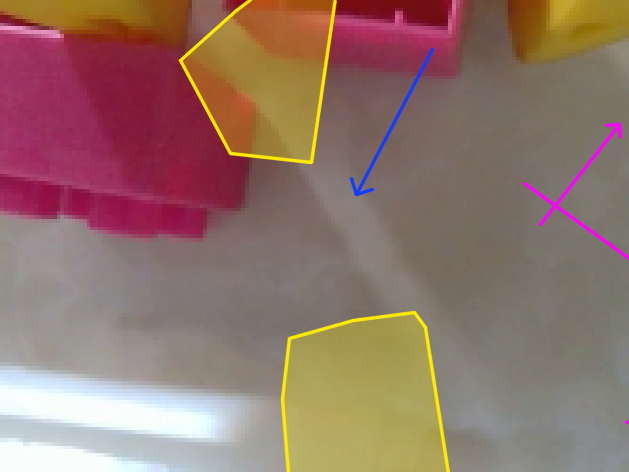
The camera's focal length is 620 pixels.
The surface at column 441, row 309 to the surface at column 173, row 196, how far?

Roughly 4.6 centimetres.

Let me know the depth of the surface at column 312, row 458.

Roughly 6.9 centimetres from the viewpoint.

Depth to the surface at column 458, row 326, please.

Around 9.9 centimetres.

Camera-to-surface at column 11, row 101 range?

The depth is 8.3 centimetres.

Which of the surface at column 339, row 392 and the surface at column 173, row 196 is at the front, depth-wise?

The surface at column 173, row 196 is closer to the camera.

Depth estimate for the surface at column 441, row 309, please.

Its depth is about 10.0 centimetres.

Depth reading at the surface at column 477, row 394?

I'd estimate 9.8 centimetres.

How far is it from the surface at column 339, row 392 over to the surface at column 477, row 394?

roughly 2.3 centimetres

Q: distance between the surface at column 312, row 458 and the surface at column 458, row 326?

roughly 4.0 centimetres

